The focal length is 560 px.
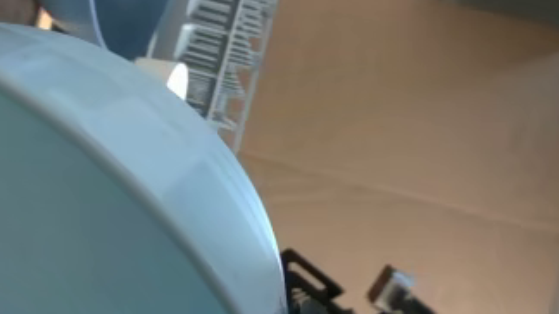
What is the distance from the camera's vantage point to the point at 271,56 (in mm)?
1176

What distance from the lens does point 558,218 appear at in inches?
47.60

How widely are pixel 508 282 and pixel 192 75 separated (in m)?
0.972

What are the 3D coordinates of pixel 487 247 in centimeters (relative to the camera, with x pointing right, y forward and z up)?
(44.1, 120.2, -19.2)

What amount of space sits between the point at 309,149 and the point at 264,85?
6.44 inches

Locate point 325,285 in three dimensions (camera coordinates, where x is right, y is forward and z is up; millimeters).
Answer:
(44, 546, -123)

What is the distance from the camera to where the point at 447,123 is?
119.6 centimetres

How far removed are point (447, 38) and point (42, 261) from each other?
1181mm

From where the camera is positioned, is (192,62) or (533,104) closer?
(192,62)

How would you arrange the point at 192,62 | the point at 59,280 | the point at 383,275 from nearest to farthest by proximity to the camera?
the point at 59,280 → the point at 192,62 → the point at 383,275

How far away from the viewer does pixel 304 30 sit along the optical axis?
118.1 centimetres

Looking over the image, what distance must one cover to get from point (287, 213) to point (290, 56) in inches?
12.98

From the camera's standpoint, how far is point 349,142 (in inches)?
46.68

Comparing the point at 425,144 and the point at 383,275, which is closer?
the point at 383,275

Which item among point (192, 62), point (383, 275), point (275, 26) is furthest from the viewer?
point (275, 26)

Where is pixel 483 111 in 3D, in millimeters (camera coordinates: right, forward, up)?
(438, 1200, 99)

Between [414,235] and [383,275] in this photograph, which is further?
[414,235]

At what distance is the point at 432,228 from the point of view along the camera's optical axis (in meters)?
1.196

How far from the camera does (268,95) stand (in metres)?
1.175

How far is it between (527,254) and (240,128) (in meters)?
0.667

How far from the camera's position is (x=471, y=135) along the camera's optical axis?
1.199 metres

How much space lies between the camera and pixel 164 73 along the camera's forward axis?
1.158 ft

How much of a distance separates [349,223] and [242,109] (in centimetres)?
32.7
